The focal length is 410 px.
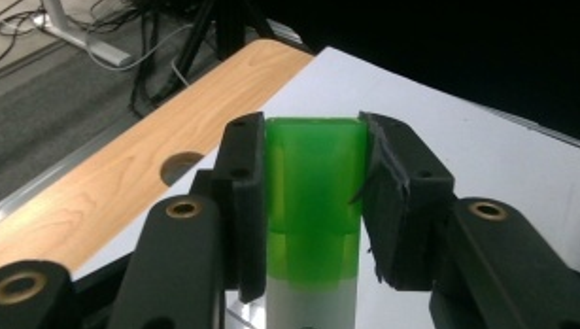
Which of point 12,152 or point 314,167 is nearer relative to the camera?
point 314,167

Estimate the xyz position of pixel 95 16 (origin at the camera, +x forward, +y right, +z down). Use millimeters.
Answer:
(1867, -882, -671)

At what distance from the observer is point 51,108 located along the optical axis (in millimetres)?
1394

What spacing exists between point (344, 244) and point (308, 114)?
0.34m

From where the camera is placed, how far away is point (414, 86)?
494 mm

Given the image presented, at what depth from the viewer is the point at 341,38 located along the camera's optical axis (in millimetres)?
1328

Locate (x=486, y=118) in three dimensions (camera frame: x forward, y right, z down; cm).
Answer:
(46.3, 22.0, -5.1)

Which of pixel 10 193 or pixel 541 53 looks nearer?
pixel 541 53

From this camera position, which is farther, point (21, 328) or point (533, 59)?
point (533, 59)

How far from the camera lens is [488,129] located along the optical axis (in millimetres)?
448

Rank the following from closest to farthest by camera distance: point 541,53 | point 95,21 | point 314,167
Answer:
point 314,167 < point 541,53 < point 95,21

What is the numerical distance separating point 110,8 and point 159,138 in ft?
5.99

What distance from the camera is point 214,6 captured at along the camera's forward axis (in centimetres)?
145.9

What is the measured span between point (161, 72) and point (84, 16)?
0.59 meters

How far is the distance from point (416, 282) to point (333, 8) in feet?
4.31

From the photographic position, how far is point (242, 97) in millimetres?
478

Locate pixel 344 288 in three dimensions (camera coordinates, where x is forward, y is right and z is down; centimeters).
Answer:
(10.9, 1.5, 3.3)

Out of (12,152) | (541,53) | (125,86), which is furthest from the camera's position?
(125,86)

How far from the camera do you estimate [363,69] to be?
507 mm

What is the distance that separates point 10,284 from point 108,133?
1390 mm

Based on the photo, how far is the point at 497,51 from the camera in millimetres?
1044

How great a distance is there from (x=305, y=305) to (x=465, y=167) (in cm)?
33.8

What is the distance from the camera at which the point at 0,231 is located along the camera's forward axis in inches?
12.71
